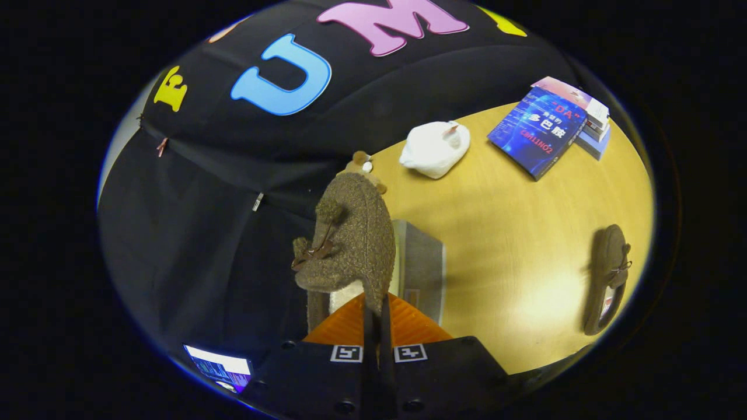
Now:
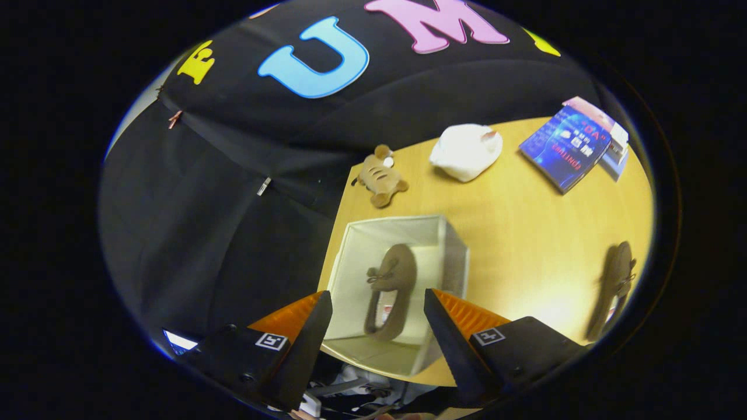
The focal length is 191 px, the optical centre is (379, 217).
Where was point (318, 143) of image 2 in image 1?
[300, 155]
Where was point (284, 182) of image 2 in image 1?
[276, 195]
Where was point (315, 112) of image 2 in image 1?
[291, 128]
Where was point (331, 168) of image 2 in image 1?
[319, 177]
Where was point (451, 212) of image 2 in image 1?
[426, 210]
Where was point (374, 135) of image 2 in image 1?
[352, 141]
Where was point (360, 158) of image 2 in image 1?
[343, 165]
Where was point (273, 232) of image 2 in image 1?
[273, 244]
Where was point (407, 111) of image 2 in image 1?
[377, 116]
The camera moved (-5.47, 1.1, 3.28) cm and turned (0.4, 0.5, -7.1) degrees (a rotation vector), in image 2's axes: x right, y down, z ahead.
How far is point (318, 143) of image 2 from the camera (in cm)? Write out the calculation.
In image 1: (300, 155)
Lens distortion: too large to triangulate
Depth by eye ≈ 70.6 cm
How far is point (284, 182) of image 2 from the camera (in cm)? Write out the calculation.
In image 1: (276, 195)
Lens distortion: too large to triangulate
Depth by eye ≈ 89.9 cm
